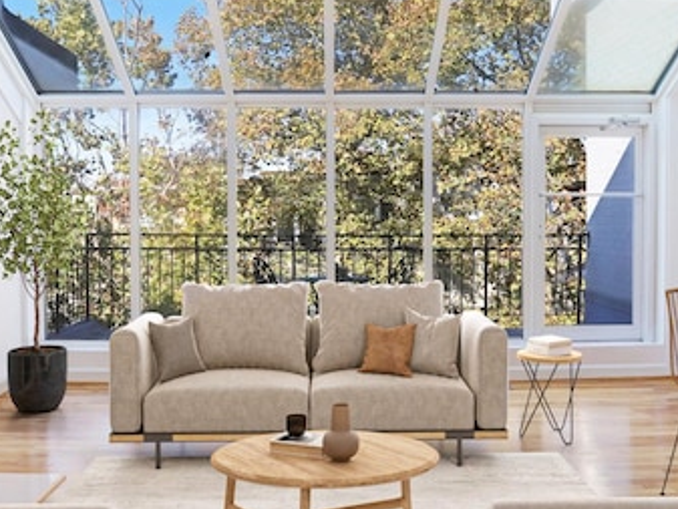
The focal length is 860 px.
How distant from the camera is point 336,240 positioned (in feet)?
22.8

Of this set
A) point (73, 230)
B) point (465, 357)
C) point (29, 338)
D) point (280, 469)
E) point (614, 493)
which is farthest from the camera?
point (29, 338)

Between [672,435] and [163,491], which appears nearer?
[163,491]

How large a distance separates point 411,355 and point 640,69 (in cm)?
343

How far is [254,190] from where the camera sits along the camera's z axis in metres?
6.94

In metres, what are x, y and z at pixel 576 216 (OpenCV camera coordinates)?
(1.95, -0.31, 7.02)

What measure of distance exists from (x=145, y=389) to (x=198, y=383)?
0.28 m

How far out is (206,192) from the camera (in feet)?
22.9

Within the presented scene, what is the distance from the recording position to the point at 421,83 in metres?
6.81

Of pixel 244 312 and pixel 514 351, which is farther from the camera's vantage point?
pixel 514 351

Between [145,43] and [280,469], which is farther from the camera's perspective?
[145,43]

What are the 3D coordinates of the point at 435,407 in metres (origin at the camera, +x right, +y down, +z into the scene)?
(0.51, 0.81, 4.54)

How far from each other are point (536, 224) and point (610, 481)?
3.03 metres

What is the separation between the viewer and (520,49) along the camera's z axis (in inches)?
256

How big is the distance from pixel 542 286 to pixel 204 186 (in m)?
2.88

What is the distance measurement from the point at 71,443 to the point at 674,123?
201 inches

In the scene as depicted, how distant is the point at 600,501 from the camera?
1.42 meters

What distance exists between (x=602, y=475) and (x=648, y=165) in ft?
11.3

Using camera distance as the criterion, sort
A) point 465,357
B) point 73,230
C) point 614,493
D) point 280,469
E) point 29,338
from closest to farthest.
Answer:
point 280,469 → point 614,493 → point 465,357 → point 73,230 → point 29,338

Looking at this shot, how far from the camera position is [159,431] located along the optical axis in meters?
4.52

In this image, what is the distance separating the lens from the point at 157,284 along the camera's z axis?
700 cm

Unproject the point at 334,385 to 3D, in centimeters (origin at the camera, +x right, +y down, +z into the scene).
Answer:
(-2, 70, 459)

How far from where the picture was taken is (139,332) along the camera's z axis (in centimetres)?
462
